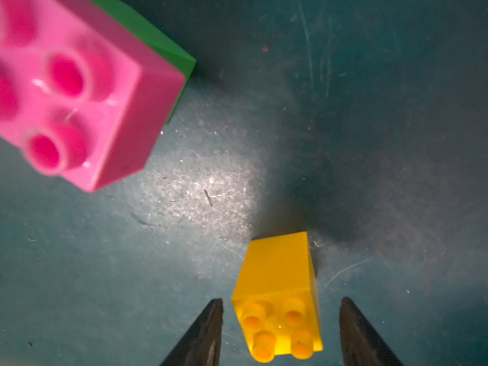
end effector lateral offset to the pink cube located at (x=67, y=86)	4.3 centimeters left
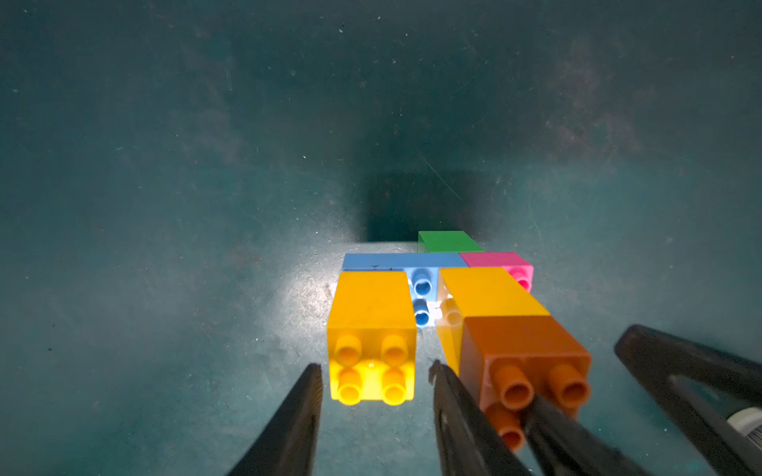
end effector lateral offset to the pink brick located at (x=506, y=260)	6.5 centimeters right
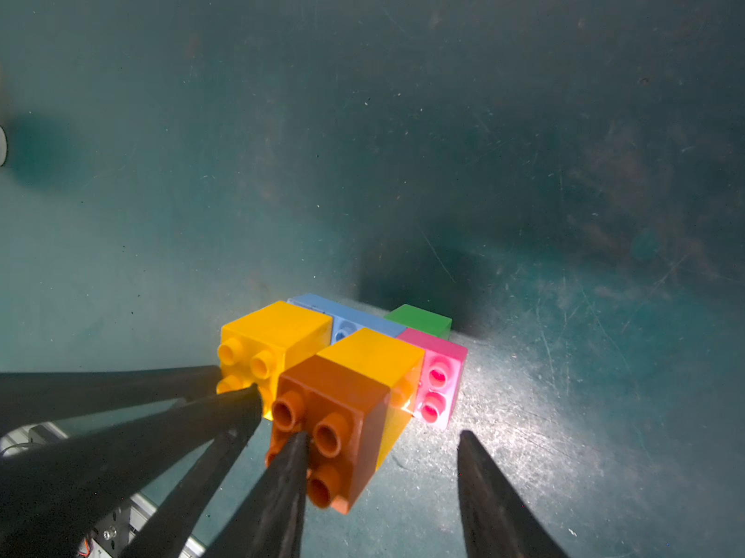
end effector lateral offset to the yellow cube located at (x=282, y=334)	3.5 centimeters left
